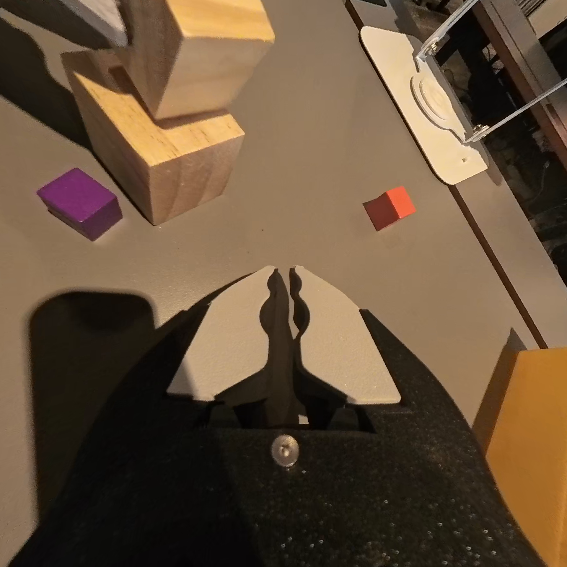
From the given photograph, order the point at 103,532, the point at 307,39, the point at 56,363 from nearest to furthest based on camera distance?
the point at 103,532 → the point at 56,363 → the point at 307,39

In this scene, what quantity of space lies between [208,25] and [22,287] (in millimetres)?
126

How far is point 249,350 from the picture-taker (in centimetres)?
7.5

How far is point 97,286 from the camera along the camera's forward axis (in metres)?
0.117

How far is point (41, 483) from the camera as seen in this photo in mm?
93

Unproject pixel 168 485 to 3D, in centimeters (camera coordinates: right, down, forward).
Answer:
(-2.1, 3.7, 4.3)

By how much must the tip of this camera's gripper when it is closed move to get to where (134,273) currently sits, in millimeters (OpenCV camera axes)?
(-78, 5, -18)

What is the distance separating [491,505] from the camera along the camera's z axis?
0.147ft

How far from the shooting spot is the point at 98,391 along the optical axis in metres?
0.107

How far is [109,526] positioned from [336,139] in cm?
26.7

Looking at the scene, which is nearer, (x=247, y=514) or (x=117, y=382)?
(x=247, y=514)

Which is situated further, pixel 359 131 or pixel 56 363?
pixel 359 131

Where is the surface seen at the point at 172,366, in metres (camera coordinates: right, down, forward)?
(-0.032, 0.024, 0.069)

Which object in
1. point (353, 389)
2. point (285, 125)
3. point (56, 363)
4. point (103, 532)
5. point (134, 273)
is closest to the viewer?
point (103, 532)

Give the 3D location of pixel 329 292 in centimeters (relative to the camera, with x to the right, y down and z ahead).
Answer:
(2.0, 0.4, 10.1)

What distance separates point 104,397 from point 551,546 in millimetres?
259

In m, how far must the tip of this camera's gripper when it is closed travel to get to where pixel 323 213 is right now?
0.076

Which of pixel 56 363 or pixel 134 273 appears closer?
pixel 56 363

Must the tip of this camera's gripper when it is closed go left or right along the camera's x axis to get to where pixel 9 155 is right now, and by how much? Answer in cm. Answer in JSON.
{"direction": "left", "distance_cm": 13.1}

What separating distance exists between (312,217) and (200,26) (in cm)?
13.1

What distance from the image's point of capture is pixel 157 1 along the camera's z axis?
2.52 inches

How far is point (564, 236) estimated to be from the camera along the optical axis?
51.71 inches

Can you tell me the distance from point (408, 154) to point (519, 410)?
0.911 ft

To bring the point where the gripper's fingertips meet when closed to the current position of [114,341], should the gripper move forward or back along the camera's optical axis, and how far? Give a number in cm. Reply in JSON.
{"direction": "back", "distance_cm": 2.9}

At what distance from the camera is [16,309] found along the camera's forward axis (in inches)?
4.03

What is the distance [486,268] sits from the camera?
0.284 metres

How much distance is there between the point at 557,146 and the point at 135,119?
159.6 centimetres
